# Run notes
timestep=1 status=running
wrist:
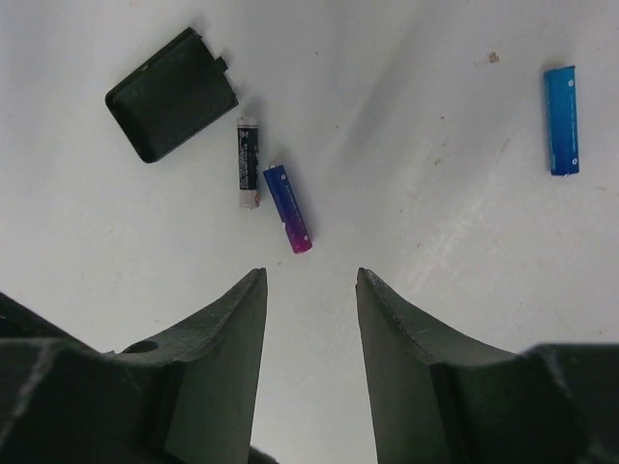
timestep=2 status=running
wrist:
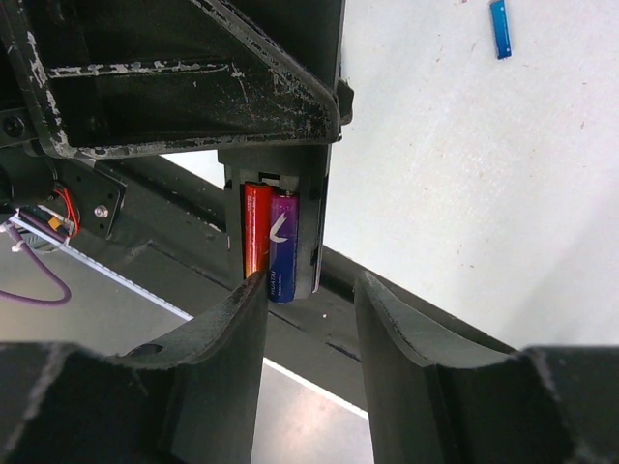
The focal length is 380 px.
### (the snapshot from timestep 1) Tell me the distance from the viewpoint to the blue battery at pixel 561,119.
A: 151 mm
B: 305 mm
A

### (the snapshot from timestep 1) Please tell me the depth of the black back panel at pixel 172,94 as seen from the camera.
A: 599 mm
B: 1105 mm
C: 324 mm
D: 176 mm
D

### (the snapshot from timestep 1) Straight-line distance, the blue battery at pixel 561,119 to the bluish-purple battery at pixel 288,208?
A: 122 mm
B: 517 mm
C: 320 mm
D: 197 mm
A

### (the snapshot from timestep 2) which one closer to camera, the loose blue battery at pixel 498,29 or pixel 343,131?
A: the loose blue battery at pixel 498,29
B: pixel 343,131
A

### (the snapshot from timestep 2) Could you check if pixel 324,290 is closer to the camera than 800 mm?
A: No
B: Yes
B

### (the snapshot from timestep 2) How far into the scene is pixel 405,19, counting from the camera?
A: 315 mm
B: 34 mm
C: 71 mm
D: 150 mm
A

